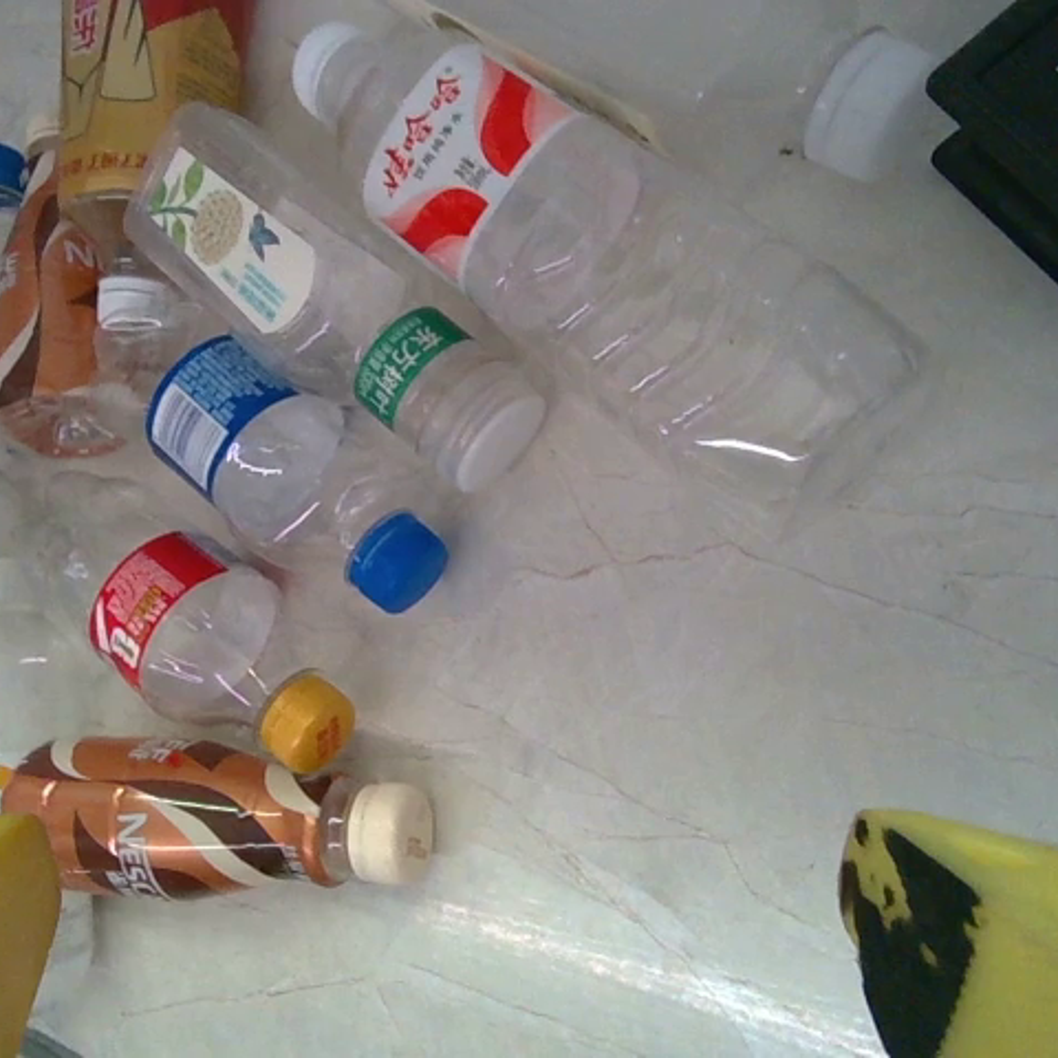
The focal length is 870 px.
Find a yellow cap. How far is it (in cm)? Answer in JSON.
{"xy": [307, 717], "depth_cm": 28.1}
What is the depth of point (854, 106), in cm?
20.4
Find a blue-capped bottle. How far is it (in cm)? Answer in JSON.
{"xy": [294, 468], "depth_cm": 28.1}
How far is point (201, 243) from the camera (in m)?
0.288
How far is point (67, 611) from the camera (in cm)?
38.3
